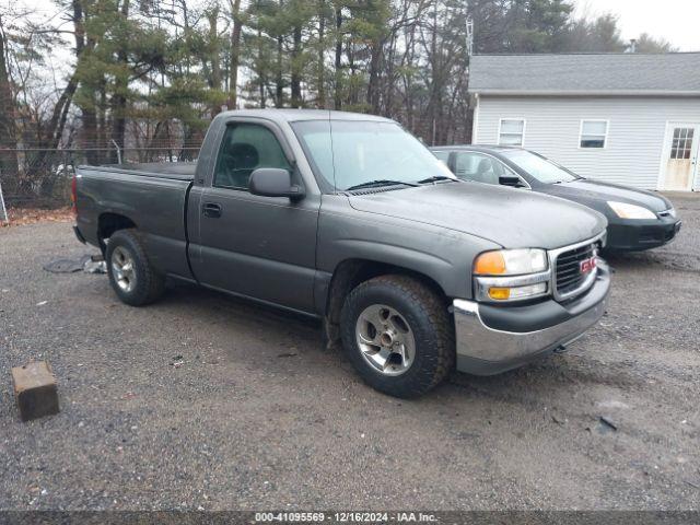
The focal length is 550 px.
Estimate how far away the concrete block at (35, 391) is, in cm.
341.2
